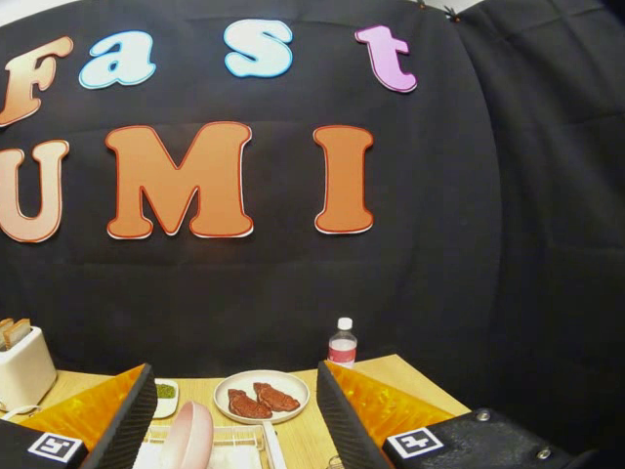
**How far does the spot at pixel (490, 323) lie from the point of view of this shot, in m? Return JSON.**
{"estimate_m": 0.804}

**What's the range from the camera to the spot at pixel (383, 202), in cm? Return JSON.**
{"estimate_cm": 78.3}

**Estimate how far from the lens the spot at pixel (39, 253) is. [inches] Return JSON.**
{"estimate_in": 22.3}

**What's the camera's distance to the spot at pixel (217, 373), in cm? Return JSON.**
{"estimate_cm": 70.6}

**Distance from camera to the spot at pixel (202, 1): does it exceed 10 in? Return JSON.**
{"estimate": true}

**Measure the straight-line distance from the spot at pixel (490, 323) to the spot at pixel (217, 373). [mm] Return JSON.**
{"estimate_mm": 780}

